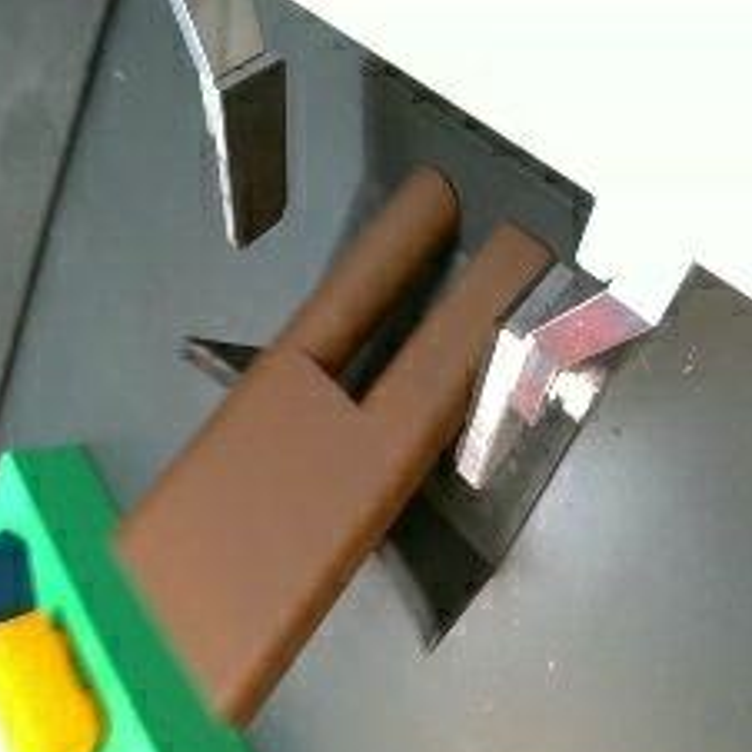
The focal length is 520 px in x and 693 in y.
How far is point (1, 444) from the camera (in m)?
0.401
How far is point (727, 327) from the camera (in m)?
0.171
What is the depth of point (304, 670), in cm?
26.1
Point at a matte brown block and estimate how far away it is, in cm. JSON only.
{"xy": [251, 537], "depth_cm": 15.3}
